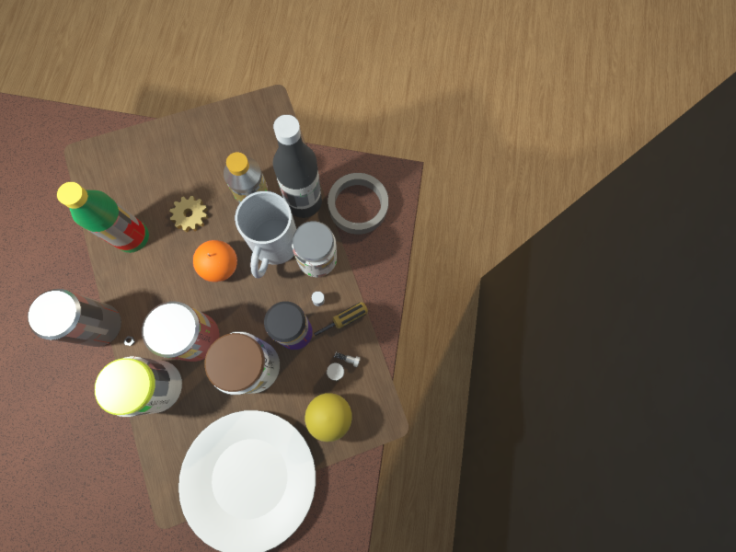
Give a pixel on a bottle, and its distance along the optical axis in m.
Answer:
(243,176), 0.684 m

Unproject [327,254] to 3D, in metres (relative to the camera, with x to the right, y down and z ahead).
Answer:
(-0.057, -0.030, 0.663)

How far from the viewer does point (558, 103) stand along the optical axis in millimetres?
1676

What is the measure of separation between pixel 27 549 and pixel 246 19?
1.66m

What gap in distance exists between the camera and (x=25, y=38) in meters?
1.64

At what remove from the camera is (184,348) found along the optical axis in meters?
0.61

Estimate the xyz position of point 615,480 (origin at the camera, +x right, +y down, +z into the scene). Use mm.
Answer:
(324, 268, 621)

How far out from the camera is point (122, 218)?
0.67 metres

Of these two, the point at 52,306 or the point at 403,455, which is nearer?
the point at 52,306

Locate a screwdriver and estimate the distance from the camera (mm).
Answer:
[346, 316], 723 mm

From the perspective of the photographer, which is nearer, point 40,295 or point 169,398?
point 40,295

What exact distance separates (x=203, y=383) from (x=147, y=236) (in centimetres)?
25.0

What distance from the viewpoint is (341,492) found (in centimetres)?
68.7

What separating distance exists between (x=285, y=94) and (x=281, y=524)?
0.68 metres

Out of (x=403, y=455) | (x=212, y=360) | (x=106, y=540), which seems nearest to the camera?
(x=212, y=360)

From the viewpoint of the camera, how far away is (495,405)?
3.820ft

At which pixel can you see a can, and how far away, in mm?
(288,325), 604 mm

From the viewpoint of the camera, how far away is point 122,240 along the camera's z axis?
701 millimetres

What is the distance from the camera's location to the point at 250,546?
0.65 meters

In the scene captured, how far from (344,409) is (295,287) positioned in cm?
20.8

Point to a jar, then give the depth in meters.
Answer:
[315, 248], 0.663 meters
